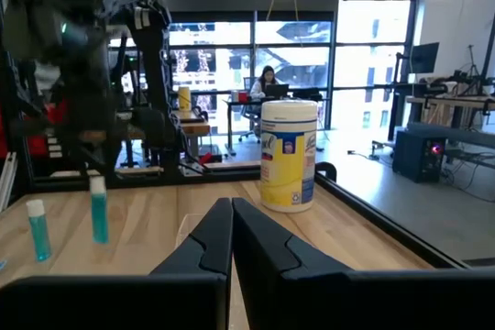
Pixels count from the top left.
* **lateral gap to the blue bottle at (37, 214) (m; count right as positive):** -0.262
* **fingertip plane to the blue bottle at (37, 214) (m):** 0.285
